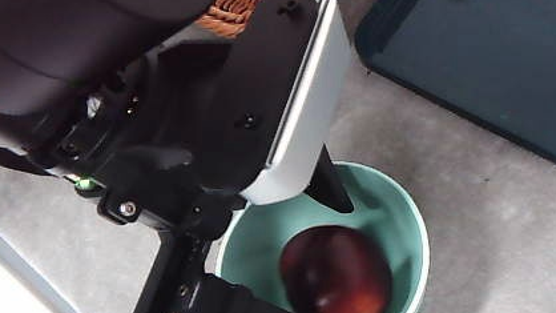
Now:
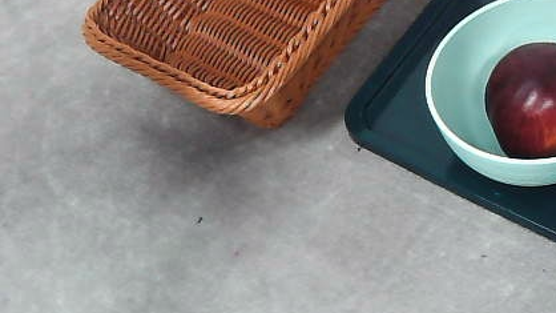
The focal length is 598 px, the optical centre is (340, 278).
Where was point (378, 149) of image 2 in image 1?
[388, 73]
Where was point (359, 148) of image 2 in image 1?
[369, 72]
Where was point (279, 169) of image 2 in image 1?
hidden
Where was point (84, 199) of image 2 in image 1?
hidden
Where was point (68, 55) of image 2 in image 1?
out of view
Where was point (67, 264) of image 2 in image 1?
hidden
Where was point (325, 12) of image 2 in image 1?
out of view
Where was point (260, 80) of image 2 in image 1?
hidden
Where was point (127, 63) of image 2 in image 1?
out of view
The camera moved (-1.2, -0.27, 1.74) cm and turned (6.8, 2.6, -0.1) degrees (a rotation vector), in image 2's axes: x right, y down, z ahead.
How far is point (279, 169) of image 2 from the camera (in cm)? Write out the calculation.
Same point in image 1: hidden, so can't triangulate
Estimated depth: about 42.1 cm
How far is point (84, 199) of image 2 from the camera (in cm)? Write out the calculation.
Same point in image 1: hidden, so can't triangulate
Estimated depth: about 46.1 cm
